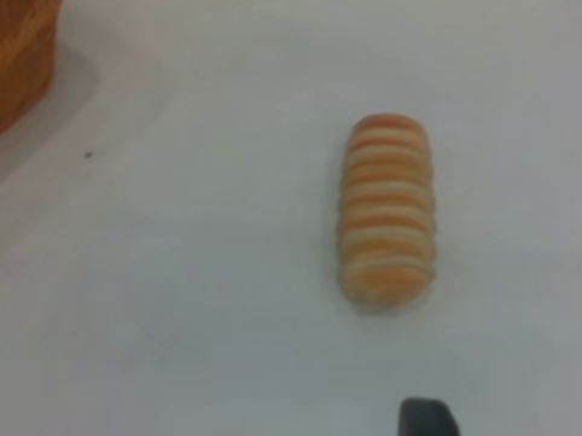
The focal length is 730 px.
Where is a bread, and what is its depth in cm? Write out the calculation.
Pixel: (386, 209)
Opposite edges: (339, 211), (434, 211)
Span in the image = 434 - 339 = 95 px
Physical span: about 6.0 cm
Distance = focal length * physical span / span in the image = 730 * 6.0 / 95 = 46.1 cm
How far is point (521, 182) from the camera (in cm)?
52.3
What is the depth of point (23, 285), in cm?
49.3
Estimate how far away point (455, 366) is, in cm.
45.2
